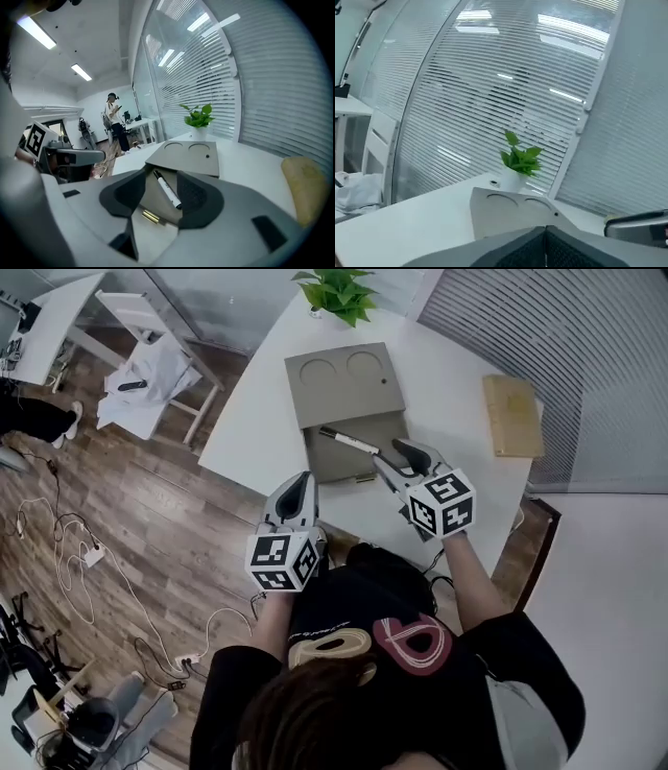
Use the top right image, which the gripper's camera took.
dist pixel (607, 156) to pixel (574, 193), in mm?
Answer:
My estimate is 230 millimetres.
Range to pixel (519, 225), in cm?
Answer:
I'd say 24.1 centimetres.
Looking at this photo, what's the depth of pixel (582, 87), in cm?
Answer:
Roughly 57.8 centimetres from the viewpoint.
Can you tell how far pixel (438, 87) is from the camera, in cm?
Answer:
I'd estimate 88.9 centimetres.
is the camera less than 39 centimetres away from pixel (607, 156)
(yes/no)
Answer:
No
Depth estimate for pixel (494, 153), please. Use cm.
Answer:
70.5 centimetres.
